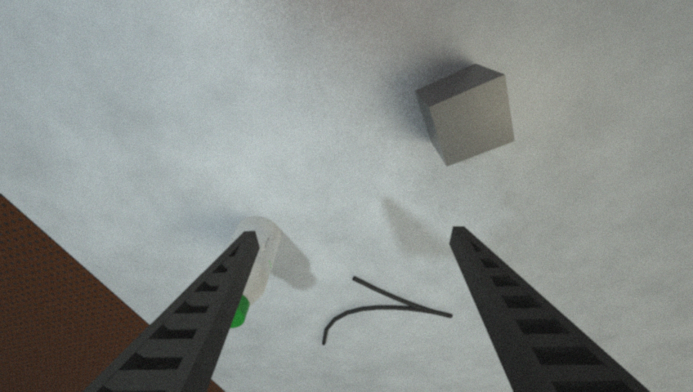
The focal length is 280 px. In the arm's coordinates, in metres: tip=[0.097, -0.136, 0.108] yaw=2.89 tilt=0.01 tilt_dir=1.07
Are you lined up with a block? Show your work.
Block: pixel (467, 113)
Spot straight below the gripper: (351, 127)
Offset right in the picture ≈ 0.074 m
Offset up in the picture ≈ 0.023 m
Picture right, in the arm's axes = (cos(yaw), sin(yaw)) = (cos(2.89), sin(2.89)) = (-0.969, 0.249)
Picture up, in the arm's axes = (-sin(yaw), cos(yaw)) = (-0.249, -0.969)
Move = offset right × picture right + offset up × picture up = 0.074 × (-0.969, 0.249) + 0.023 × (-0.249, -0.969) = (-0.077, -0.004) m
New position = tip + move = (0.097, -0.136) + (-0.077, -0.004) = (0.020, -0.140) m
Length of the move = √((-0.077)² + (-0.004)²) = 0.077 m
Lined up (within 0.02 m)? 0.077 ≥ 0.02, so no
